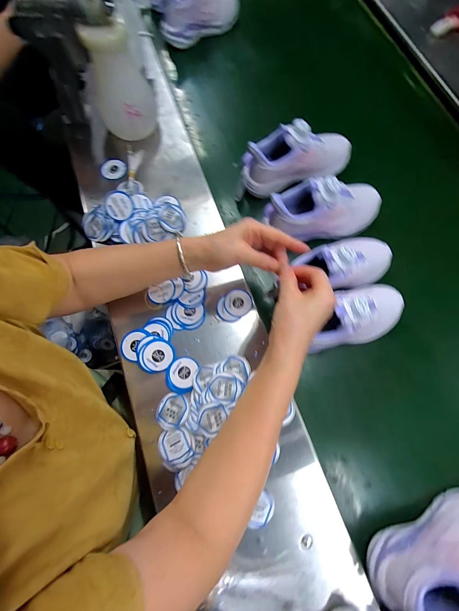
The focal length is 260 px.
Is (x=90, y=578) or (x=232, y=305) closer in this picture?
(x=90, y=578)

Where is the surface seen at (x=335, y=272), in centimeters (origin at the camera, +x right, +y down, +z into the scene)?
(15.6, -4.8, 39.1)

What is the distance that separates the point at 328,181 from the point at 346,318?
0.209 meters

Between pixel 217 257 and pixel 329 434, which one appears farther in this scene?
pixel 329 434

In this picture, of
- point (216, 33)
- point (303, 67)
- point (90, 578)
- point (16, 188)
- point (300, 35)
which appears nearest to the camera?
point (90, 578)

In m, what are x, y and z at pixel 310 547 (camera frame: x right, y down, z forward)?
(0.110, 0.326, 0.356)

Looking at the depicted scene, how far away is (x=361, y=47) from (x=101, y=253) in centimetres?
94.6

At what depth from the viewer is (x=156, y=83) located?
1.853ft

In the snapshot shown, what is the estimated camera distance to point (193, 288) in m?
0.446

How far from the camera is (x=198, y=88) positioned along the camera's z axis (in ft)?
2.182

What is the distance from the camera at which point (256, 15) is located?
1.891 feet

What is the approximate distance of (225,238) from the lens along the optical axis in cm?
34.0

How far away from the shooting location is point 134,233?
45.2 centimetres

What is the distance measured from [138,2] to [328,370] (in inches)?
37.46

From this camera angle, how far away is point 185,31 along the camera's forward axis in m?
0.566

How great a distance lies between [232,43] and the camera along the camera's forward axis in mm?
605

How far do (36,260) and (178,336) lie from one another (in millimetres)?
213

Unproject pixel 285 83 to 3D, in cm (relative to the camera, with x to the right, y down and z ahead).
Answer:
(16.3, -64.3, 76.5)

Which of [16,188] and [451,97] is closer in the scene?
[451,97]

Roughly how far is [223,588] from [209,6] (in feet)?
3.270

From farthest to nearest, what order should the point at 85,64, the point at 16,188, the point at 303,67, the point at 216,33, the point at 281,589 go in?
the point at 16,188 > the point at 303,67 > the point at 216,33 > the point at 85,64 > the point at 281,589

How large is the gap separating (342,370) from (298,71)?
0.855 metres

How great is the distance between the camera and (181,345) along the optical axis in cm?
42.6
